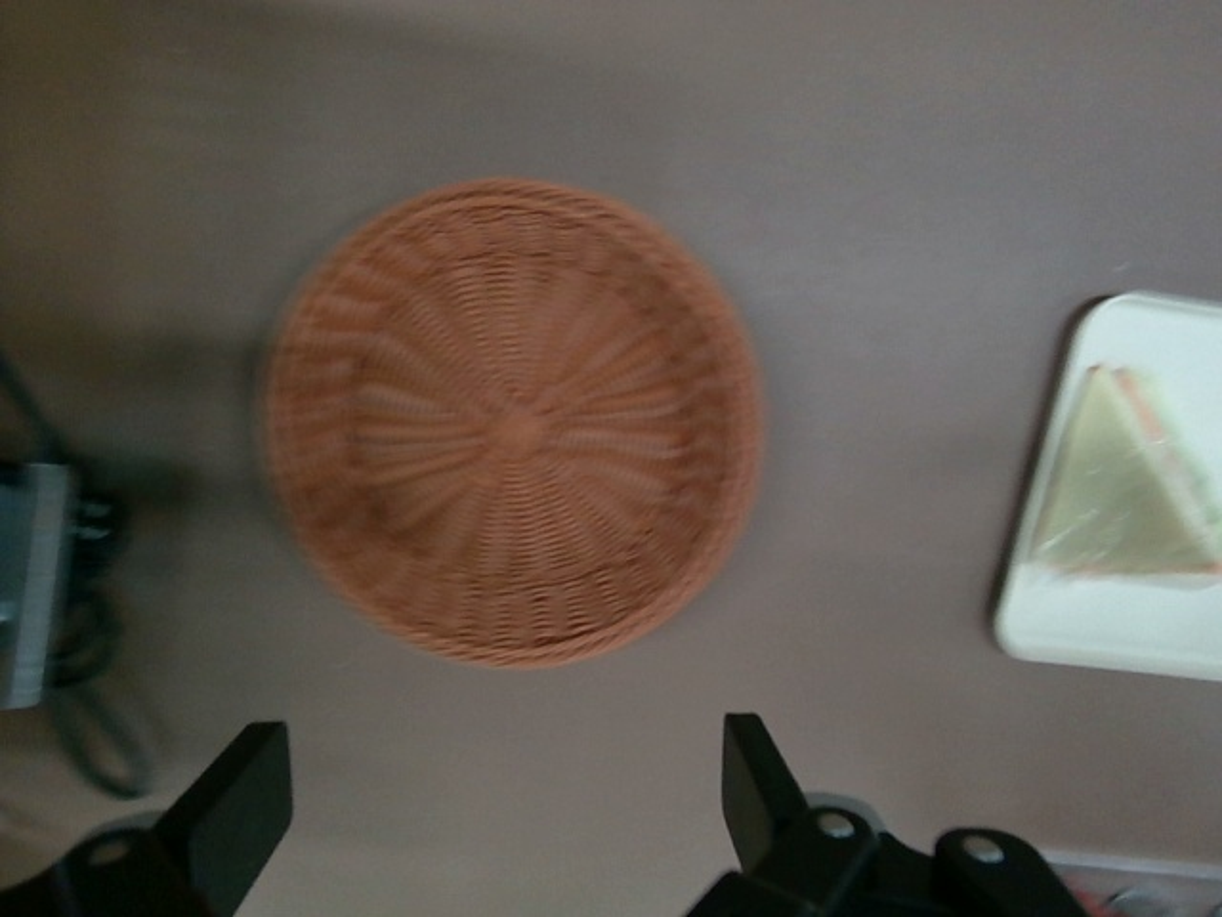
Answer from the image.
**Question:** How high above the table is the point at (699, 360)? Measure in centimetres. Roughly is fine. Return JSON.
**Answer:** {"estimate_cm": 4}

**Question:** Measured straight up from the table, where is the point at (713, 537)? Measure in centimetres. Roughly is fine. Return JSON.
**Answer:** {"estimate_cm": 6}

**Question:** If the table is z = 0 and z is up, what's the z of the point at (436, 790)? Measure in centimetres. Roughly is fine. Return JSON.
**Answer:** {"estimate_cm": 0}

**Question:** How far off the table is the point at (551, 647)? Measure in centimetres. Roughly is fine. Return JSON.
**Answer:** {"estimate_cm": 5}

